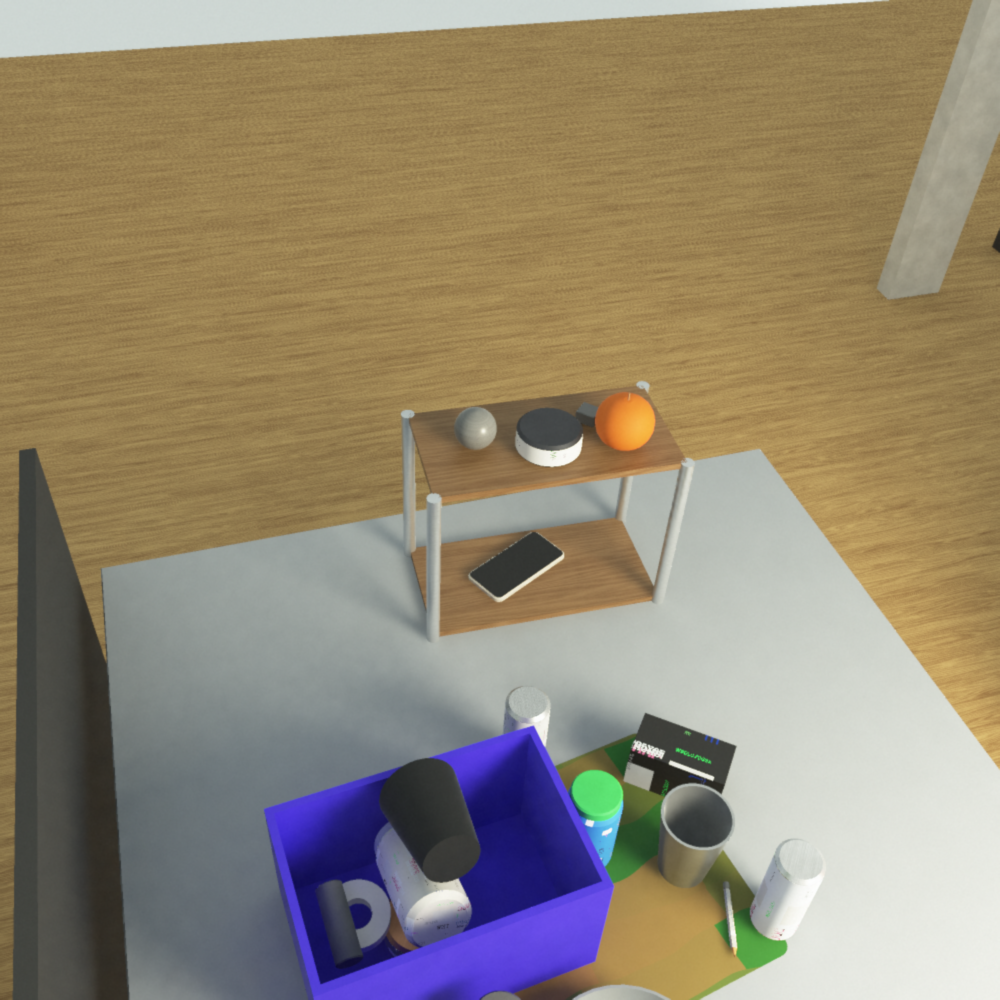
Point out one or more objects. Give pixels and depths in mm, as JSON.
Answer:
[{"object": "can", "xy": [549, 437], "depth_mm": 1337}, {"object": "jar", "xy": [419, 895], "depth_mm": 1045}]

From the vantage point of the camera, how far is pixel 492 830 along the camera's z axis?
1263 millimetres

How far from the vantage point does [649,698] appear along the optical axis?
4.660 feet

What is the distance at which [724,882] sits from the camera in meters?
1.226

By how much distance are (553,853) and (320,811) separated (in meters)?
0.267

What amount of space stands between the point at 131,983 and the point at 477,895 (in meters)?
0.377

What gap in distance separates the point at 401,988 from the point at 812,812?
56.6 centimetres

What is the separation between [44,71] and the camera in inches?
175.70

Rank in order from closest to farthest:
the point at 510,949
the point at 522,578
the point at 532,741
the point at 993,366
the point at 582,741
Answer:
the point at 510,949, the point at 532,741, the point at 582,741, the point at 522,578, the point at 993,366

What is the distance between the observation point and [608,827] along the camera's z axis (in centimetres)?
116.5

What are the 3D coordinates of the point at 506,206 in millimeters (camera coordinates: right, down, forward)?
(23, -1046, 3796)

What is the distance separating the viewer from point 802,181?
13.291ft

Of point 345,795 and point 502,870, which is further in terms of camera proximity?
point 502,870

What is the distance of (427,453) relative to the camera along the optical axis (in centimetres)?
135.8

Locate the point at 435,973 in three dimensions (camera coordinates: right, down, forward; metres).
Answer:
(-0.062, 0.453, 1.019)

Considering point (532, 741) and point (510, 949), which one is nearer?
point (510, 949)

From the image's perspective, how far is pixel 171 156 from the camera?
12.976 feet

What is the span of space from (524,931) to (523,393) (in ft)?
6.881
